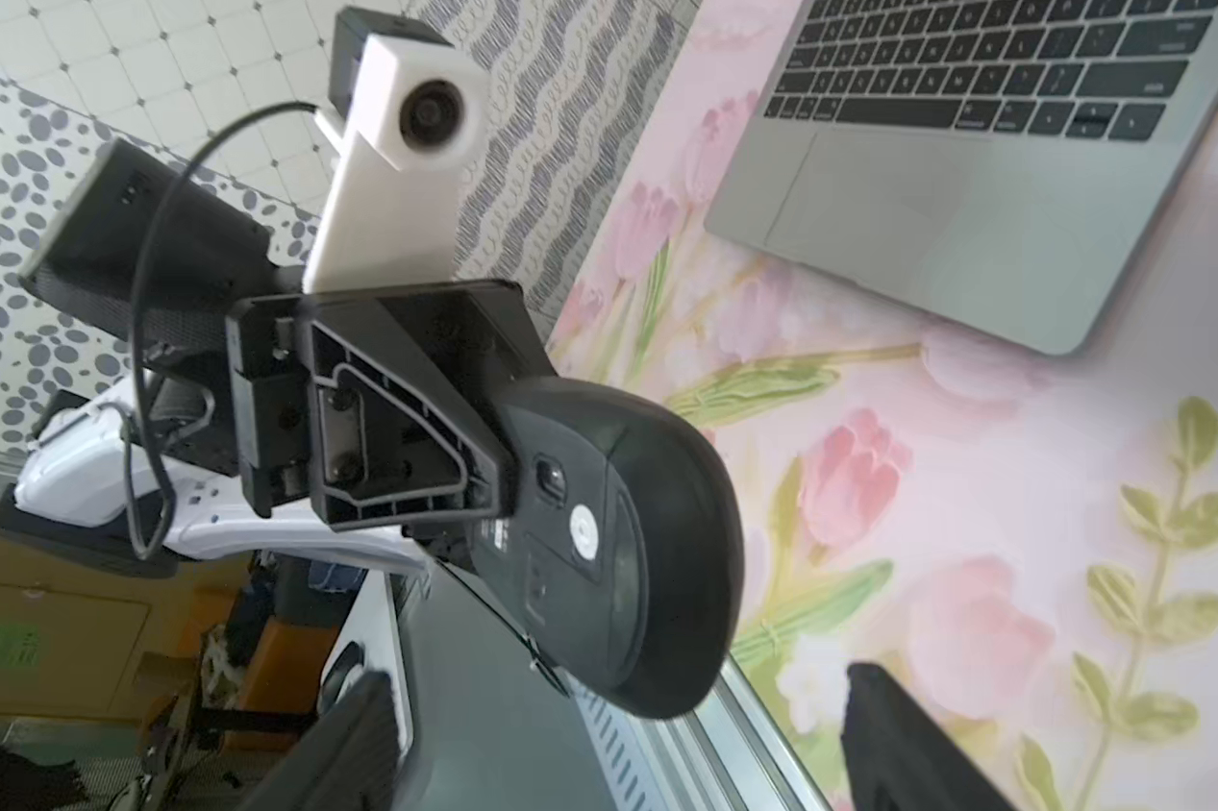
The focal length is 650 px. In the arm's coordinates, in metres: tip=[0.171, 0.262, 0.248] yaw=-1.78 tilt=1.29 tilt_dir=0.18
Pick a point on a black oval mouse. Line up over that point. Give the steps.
Black oval mouse: at (631, 552)
Going straight down, the gripper lands at: (1196, 788)
Offset right in the picture ≈ -0.007 m
Offset up in the picture ≈ 0.025 m
Picture right, in the arm's axes = (cos(yaw), sin(yaw)) = (cos(-1.78), sin(-1.78)) = (-0.208, -0.978)
Picture up, in the arm's axes = (-sin(yaw), cos(yaw)) = (0.978, -0.208)
Move = offset right * picture right + offset up * picture up = -0.007 * (-0.208, -0.978) + 0.025 * (0.978, -0.208) = (0.026, 0.002) m
Goal = tip + move = (0.171, 0.262) + (0.026, 0.002) = (0.197, 0.264) m
Distance to move = sqrt(0.026^2 + 0.002^2) = 0.026 m
Lined up before moving (within 0.02 m)? 0.026 >= 0.02, so no
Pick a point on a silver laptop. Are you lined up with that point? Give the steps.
Silver laptop: at (951, 213)
Going straight down, the gripper lands at: (1196, 788)
Offset right in the picture ≈ 0.001 m
Offset up in the picture ≈ 0.241 m
Picture right, in the arm's axes = (cos(yaw), sin(yaw)) = (cos(-1.78), sin(-1.78)) = (-0.208, -0.978)
Picture up, in the arm's axes = (-sin(yaw), cos(yaw)) = (0.978, -0.208)
Move = offset right * picture right + offset up * picture up = 0.001 * (-0.208, -0.978) + 0.241 * (0.978, -0.208) = (0.235, -0.051) m
Goal = tip + move = (0.171, 0.262) + (0.235, -0.051) = (0.406, 0.211) m
Distance to move = sqrt(0.235^2 + (-0.051)^2) = 0.240 m
Lined up (within 0.02 m)? 0.240 >= 0.02, so no
